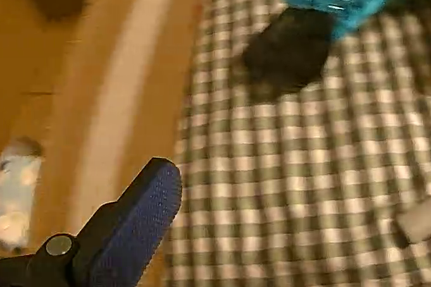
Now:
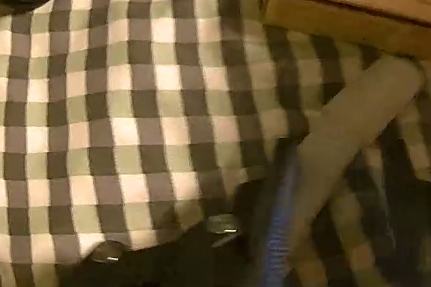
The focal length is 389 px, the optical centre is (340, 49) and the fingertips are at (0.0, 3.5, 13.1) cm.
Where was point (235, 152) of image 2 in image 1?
[428, 154]
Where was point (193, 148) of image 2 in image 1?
[408, 154]
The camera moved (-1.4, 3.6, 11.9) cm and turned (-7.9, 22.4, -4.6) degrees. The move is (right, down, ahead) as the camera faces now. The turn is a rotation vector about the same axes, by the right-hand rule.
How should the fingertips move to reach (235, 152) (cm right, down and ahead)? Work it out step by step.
In image 1: (428, 154)
Lens distortion: too large to triangulate
Depth by eye ≈ 11.9 cm
Right of the camera ≈ -3.4 cm
Down from the camera ≈ 3.3 cm
Offset = (right, down, depth) − fingertips = (-3.4, 3.3, 11.9) − (0.0, 3.5, 13.1) = (-3.4, -0.2, -1.2) cm
Would the fingertips close on that exact spot? maybe
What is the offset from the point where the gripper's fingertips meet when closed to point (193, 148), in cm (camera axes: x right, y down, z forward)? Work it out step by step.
In image 1: (408, 154)
Lens distortion: too large to triangulate
Depth by eye ≈ 11.5 cm
Right of the camera ≈ -4.7 cm
Down from the camera ≈ 3.2 cm
Offset = (right, down, depth) − fingertips = (-4.7, 3.2, 11.5) − (0.0, 3.5, 13.1) = (-4.7, -0.3, -1.6) cm
Would the fingertips close on that exact spot? maybe
